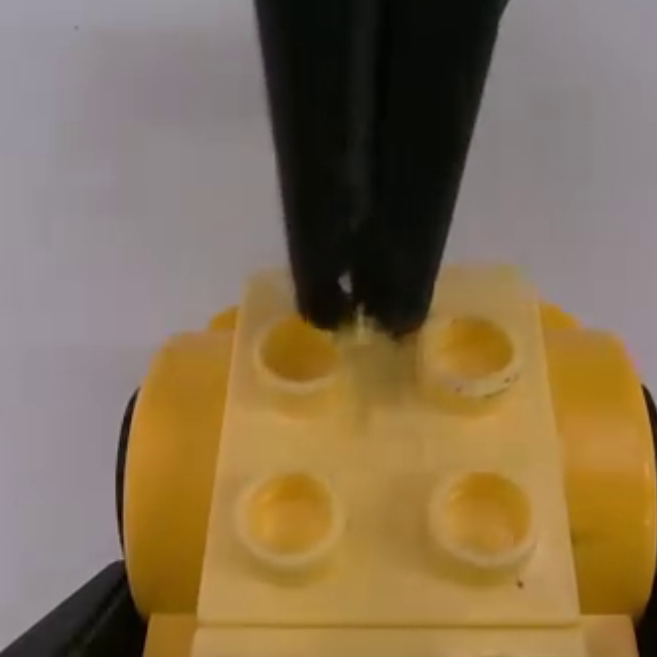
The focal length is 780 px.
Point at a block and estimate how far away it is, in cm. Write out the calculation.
Position in the image: (391, 490)
Opposite edges: (221, 446), (558, 446)
Size in the image = 558 - 221 = 337 px
Actual size ≈ 2.8 cm
Depth = focal length × actual size / size in the image = 780 × 2.8 / 337 = 6.5 cm
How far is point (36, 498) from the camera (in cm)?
10.9
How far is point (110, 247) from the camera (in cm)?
13.6
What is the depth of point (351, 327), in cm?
7.2
